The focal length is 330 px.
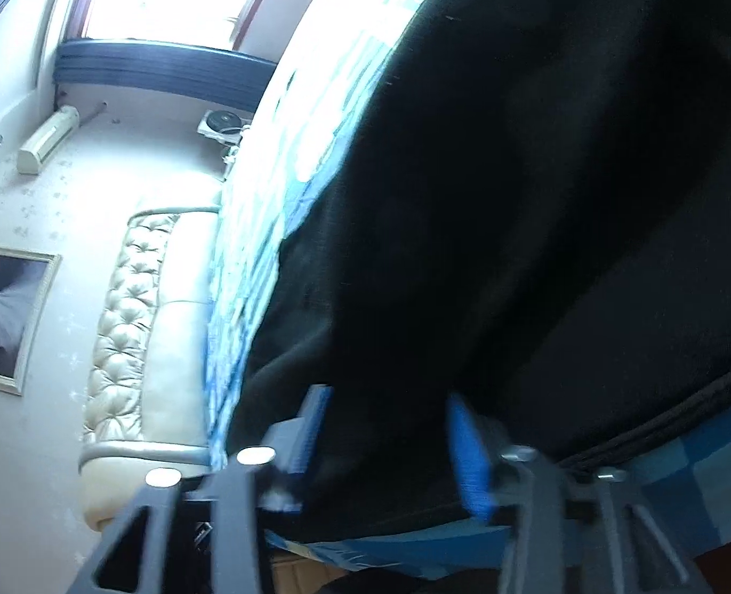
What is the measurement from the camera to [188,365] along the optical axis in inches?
43.62

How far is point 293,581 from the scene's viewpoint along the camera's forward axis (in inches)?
31.04

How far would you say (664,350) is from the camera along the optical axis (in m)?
0.06

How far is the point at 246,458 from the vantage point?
0.08 meters

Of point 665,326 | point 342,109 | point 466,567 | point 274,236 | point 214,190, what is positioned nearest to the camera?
point 665,326

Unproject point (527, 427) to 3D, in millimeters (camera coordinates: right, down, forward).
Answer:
(57, 46, 99)

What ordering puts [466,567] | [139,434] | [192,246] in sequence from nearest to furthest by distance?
[466,567] < [139,434] < [192,246]

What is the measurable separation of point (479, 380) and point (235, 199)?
3.978 ft

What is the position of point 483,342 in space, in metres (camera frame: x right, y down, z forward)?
(0.044, 0.017, 0.117)

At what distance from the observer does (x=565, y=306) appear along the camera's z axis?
3.67 inches

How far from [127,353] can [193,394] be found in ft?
1.20

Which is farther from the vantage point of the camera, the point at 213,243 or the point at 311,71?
the point at 213,243

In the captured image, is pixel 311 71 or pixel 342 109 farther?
pixel 311 71

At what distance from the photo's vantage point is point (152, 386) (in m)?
1.01

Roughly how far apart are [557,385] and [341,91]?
37.8cm

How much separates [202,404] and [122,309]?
617 mm

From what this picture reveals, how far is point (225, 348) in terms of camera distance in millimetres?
789

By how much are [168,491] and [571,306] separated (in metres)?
0.13

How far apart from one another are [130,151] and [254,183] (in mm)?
2228

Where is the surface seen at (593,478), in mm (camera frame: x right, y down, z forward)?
(59, 47, 60)

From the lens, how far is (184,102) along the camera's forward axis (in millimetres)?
2287

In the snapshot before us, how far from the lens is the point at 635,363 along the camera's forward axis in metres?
0.07

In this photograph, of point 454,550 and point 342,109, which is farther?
point 342,109
